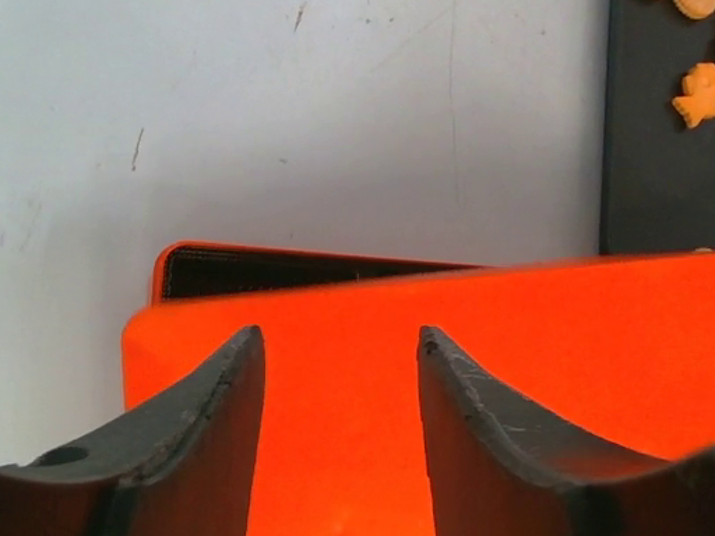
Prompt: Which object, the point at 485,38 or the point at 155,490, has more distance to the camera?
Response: The point at 485,38

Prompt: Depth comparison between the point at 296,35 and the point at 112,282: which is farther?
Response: The point at 296,35

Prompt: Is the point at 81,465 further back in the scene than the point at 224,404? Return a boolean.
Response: False

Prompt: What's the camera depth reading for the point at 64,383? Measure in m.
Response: 0.295 metres

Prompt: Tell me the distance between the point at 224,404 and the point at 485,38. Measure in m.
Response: 0.412 metres

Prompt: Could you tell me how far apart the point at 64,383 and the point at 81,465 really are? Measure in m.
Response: 0.258 metres

